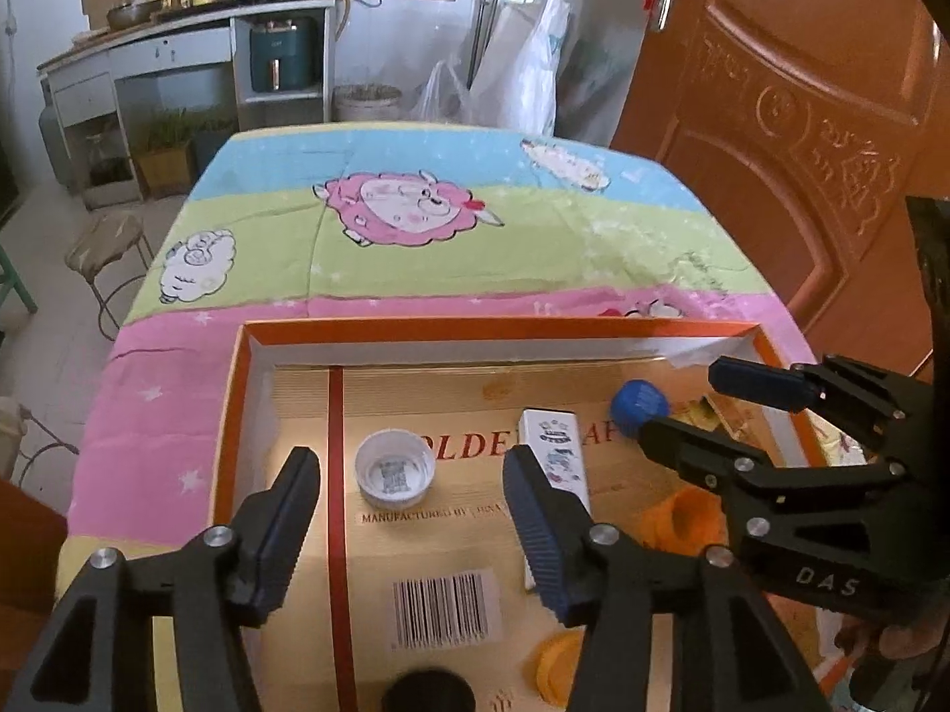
- Figure out whether the orange-rimmed cardboard box or the white cap at pixel (394,473) is nearer the camera.
- the white cap
- To grasp the white cap at pixel (394,473), what opening width is needed?
- 3.0 cm
- How much distance lies between the orange-rimmed cardboard box at pixel (485,328) and the white cap at pixel (394,473), point to point?
- 7.2 cm
- Estimate the true distance between the blue cap at pixel (637,400) and the cartoon sheep cloth at pixel (418,214).
- 19.0 cm
- distance from camera to the small white printed carton?
- 15.4 cm
